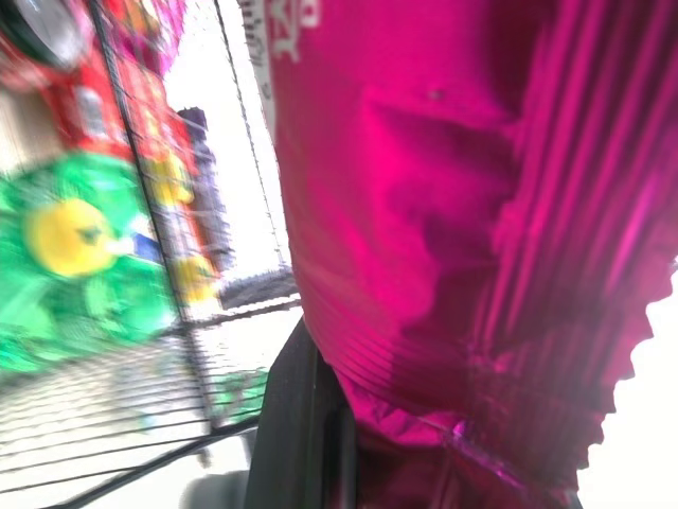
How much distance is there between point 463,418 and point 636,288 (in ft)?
0.099

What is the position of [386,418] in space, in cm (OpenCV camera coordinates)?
(0.8, 2.6, 6.7)

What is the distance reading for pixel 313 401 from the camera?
6.3cm

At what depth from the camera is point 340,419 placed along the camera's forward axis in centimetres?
6.6

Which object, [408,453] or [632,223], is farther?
[408,453]

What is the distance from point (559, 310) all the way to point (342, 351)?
0.030 meters

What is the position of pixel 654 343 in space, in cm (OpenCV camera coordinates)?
(4.3, 1.2, 5.5)

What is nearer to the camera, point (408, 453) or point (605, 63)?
point (605, 63)

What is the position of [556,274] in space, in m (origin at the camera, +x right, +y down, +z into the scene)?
(0.027, 0.002, 0.050)

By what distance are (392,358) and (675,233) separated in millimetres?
38

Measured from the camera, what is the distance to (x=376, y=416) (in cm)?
6.7

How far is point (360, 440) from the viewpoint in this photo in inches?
2.67

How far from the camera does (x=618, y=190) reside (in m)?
0.045

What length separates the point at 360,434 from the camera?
0.222 ft

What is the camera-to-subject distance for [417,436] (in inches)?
2.62

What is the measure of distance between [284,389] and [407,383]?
19 mm

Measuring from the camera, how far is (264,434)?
0.063 meters

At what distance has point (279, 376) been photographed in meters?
0.068

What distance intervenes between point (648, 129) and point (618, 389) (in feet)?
0.124

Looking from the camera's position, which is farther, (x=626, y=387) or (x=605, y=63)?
(x=626, y=387)
